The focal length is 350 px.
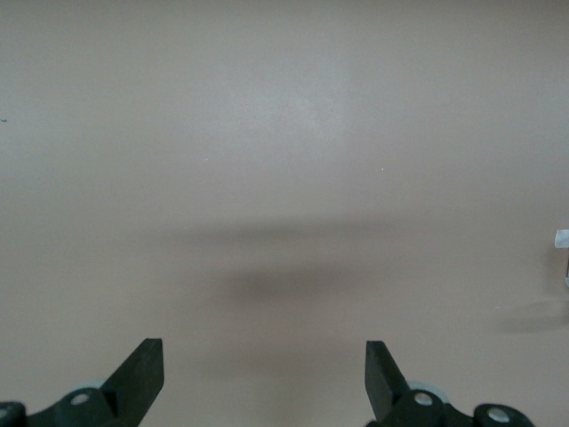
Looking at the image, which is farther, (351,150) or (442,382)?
(442,382)

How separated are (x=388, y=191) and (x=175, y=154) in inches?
13.31

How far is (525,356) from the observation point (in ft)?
1.934

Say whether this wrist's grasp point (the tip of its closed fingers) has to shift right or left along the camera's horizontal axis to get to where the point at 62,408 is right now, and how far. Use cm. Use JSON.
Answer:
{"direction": "left", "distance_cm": 5.5}

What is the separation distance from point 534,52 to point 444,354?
19.59 inches

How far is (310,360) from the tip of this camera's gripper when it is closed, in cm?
46.6

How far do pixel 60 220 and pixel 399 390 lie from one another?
1.952 ft

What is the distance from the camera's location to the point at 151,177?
0.538 metres

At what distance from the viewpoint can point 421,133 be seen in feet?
1.735

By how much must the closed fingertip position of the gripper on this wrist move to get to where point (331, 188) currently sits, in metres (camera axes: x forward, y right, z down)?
(0.377, 0.079, -0.108)

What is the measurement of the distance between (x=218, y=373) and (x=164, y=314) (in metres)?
0.139

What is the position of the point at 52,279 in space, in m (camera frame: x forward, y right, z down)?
(0.565, -0.389, 0.103)

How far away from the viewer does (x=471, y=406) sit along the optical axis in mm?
604

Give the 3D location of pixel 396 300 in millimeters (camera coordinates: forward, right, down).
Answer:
(572, 181, 138)

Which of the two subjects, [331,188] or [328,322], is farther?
[328,322]

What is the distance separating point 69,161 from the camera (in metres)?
0.534

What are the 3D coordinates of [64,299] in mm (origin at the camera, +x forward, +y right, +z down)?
(570, -372, 137)

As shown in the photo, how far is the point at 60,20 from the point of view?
500 mm

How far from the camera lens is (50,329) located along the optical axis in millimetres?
579

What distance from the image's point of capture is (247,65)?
1.678 feet

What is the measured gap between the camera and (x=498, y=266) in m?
0.564

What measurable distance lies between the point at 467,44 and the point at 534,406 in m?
0.622

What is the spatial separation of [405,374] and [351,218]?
0.294m

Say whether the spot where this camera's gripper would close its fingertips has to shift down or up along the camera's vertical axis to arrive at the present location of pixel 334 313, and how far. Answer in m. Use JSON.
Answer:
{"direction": "down", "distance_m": 0.098}

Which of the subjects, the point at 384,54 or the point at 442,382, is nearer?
the point at 384,54
